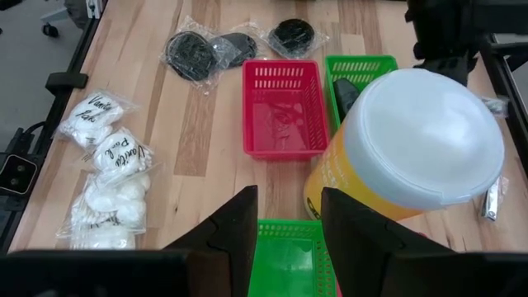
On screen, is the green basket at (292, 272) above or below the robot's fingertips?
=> The green basket at (292, 272) appears below the robot's fingertips in the picture.
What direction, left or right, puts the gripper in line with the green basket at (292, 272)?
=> Right!
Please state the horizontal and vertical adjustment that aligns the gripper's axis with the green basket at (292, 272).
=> It's 2.5 cm right and 21.0 cm down.
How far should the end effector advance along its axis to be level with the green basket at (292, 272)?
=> Looks like 16.6 cm.
